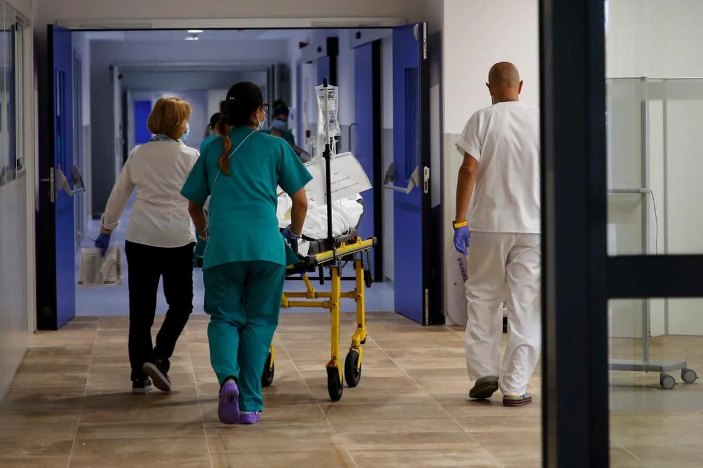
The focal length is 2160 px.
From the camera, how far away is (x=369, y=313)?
15.3m

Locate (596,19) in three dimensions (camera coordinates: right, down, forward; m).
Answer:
(0.48, -0.42, 4.24)

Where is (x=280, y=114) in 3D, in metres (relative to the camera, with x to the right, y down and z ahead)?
(-0.68, -1.14, 20.53)

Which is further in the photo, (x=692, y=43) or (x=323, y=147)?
(x=323, y=147)

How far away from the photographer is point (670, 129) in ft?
15.5

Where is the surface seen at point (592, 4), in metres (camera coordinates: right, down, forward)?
(0.47, -0.45, 4.22)

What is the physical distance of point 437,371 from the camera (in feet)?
36.2

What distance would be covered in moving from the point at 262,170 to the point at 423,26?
5.35 m

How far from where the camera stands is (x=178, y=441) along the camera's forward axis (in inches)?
324

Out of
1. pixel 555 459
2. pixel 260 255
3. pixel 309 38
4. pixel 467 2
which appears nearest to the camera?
pixel 555 459

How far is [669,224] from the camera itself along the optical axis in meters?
4.72

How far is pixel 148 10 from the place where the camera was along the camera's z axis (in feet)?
47.2

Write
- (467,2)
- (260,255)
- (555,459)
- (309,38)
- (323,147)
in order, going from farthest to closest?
(309,38) → (467,2) → (323,147) → (260,255) → (555,459)

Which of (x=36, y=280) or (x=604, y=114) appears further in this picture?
(x=36, y=280)

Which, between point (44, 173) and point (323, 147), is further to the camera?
point (44, 173)

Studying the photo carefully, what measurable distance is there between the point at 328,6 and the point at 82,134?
31.5 feet

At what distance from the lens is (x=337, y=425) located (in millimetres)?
8752

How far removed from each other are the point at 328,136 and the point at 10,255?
6.46 feet

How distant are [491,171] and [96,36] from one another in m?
22.2

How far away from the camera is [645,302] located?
4.45 metres

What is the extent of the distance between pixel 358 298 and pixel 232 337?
1537 millimetres

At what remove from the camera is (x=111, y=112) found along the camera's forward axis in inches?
1364

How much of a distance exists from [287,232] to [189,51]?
26107mm
